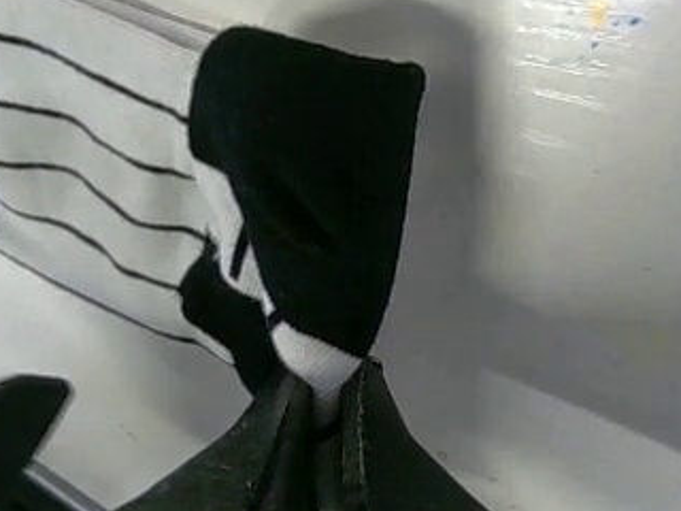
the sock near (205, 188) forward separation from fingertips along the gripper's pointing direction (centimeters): 2.6
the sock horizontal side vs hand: left
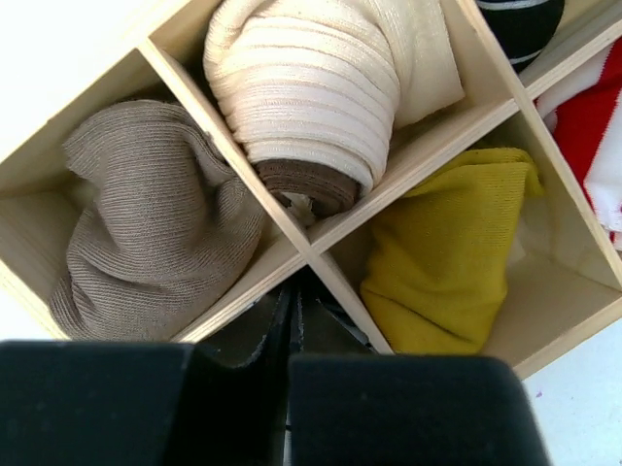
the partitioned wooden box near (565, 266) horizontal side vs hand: right
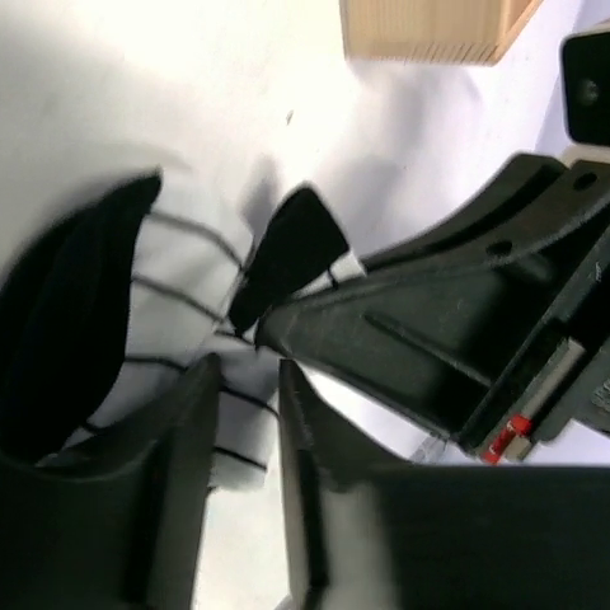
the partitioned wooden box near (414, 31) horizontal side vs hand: right
